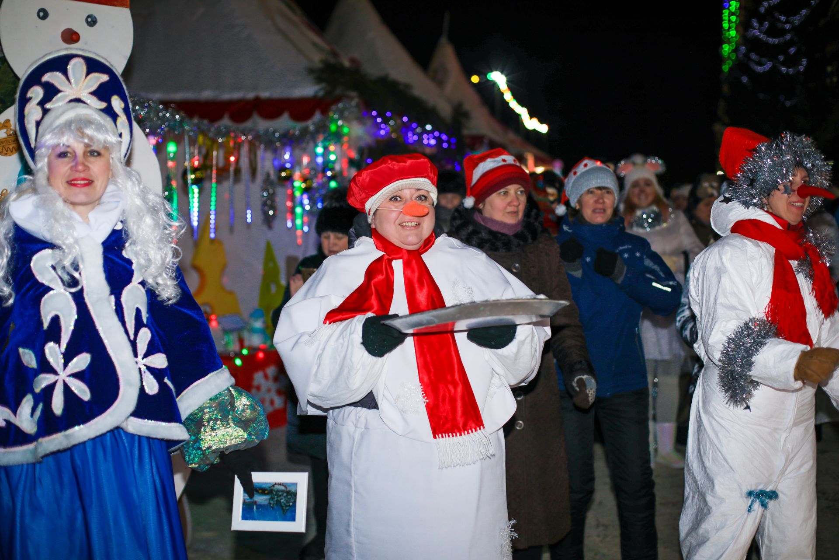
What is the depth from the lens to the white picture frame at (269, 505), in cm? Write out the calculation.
Edge pixels: (232, 502), (306, 502)
Real span across the line of sight ≈ 29.4 cm
Span in the image = 306 − 232 = 74 px
Focal length ≈ 710 px
Distance = focal length × real span / span in the image = 710 × 29.4 / 74 = 282.1 cm
